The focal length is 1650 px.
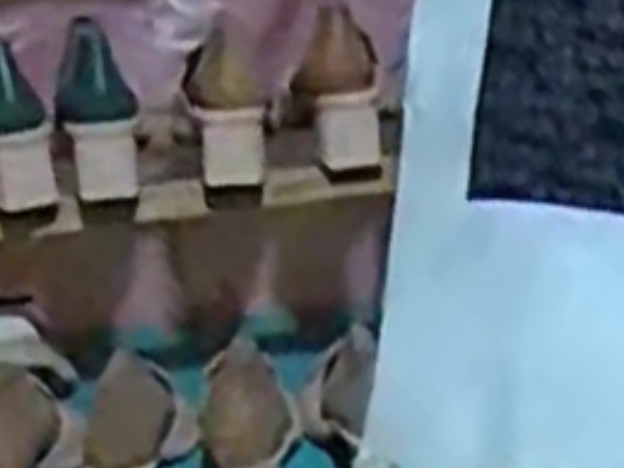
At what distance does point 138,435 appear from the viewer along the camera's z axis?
4.417 feet

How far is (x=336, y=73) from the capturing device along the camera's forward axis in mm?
1342

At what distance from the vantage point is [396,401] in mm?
1282

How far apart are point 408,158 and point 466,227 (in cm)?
7.1

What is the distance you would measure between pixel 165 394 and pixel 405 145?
29.5 cm

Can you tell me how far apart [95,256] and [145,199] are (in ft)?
0.89

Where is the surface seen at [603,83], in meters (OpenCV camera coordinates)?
(0.224, -0.115, 1.299)

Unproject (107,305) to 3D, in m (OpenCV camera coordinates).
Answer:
(-0.202, 0.070, 1.616)

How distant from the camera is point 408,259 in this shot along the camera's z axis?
50.14 inches

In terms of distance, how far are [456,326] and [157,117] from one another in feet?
1.25

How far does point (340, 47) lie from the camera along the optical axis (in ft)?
4.37

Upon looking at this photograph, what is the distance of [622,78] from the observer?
4.254ft

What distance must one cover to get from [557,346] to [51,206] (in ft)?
1.37

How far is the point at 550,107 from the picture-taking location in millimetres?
1296

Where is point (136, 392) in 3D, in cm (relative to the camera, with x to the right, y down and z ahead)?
(-14.5, 13.0, 134.8)

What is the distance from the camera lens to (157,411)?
53.42 inches

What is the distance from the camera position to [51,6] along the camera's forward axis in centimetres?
151.0
